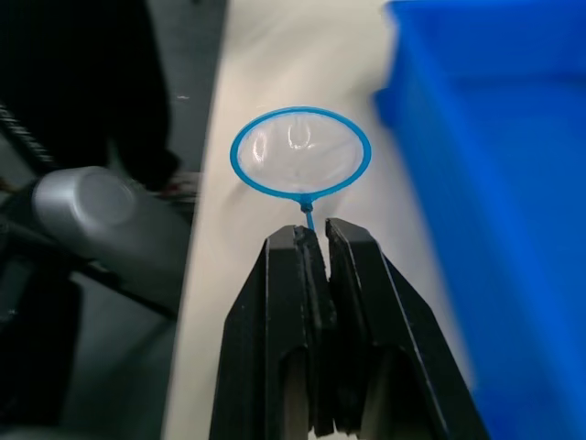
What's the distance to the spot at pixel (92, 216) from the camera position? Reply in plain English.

I'd say 32.8 cm.

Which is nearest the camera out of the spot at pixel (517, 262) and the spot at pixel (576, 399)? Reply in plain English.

The spot at pixel (576, 399).

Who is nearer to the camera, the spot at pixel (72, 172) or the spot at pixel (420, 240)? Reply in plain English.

The closer one is the spot at pixel (420, 240).

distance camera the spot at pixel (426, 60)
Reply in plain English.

That's 20.2 cm.

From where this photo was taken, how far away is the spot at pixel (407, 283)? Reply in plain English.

It's about 6.8 cm away.

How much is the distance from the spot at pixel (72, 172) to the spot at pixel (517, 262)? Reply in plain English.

Straight line: 35.7 cm.

